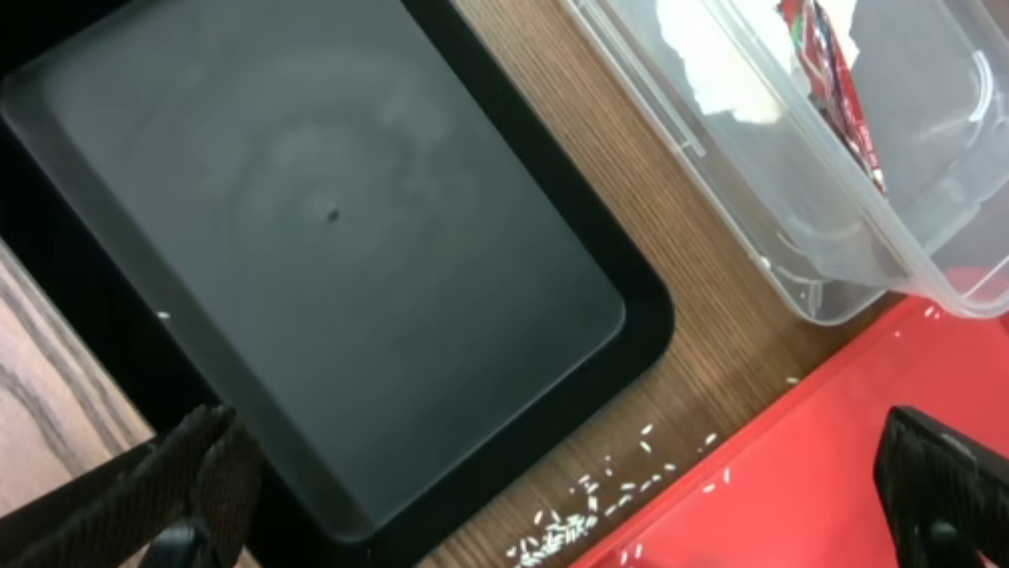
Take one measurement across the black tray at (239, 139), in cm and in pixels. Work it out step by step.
True size ≈ 20.3 cm
Edges: (94, 350), (478, 42)
Size in pixels = √((478 - 94)² + (350 - 42)²) = 492 px
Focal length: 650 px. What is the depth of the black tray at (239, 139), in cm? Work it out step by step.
Distance = focal length × true size / size in pixels = 650 × 20.3 / 492 = 26.8 cm
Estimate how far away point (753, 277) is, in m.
0.33
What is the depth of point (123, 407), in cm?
26.8
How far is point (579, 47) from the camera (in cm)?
31.9
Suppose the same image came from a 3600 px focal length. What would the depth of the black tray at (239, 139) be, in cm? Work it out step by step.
Distance = focal length × true size / size in pixels = 3600 × 20.3 / 492 = 148.5 cm
